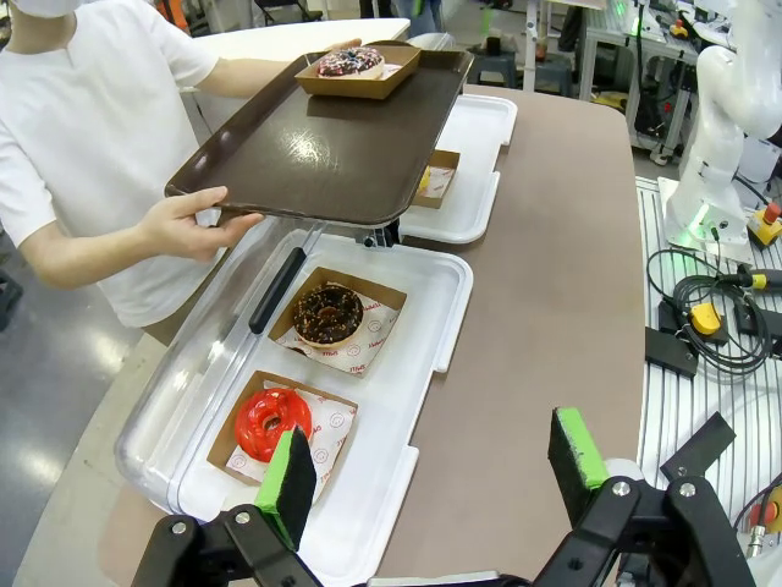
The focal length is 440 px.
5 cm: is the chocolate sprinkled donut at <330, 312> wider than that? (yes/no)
Yes.

